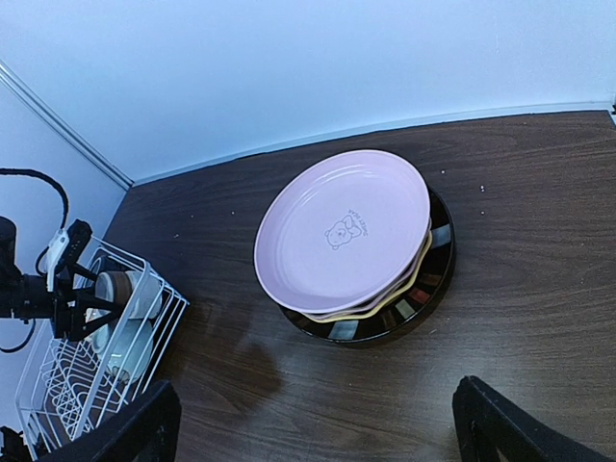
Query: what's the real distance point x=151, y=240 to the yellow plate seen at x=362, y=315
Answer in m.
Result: 0.51 m
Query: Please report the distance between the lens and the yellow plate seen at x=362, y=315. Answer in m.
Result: 0.30 m
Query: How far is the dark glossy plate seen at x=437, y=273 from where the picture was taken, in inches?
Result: 12 in
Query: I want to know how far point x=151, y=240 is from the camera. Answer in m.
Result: 0.63 m
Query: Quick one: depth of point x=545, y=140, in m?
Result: 0.34 m
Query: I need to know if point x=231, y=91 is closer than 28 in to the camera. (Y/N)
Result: Y
